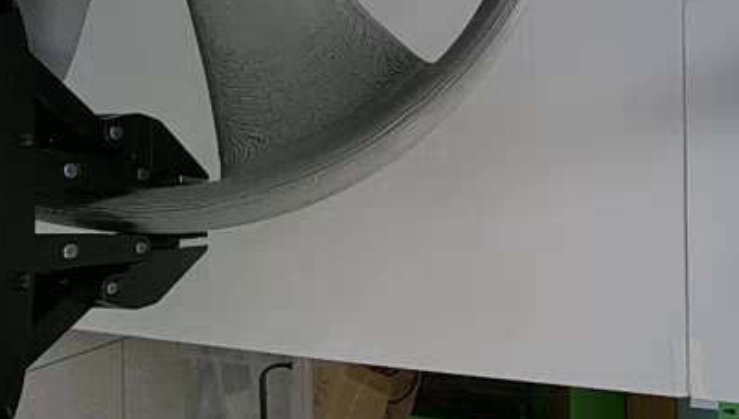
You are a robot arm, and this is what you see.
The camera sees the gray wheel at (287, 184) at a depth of 0.114 meters.
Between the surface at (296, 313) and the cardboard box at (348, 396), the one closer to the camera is the surface at (296, 313).
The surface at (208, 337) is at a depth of 0.466 meters.
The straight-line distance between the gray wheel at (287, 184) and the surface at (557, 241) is 0.315 meters.
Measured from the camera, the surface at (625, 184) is 0.345 meters away.
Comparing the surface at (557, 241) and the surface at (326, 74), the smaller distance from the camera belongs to the surface at (326, 74).
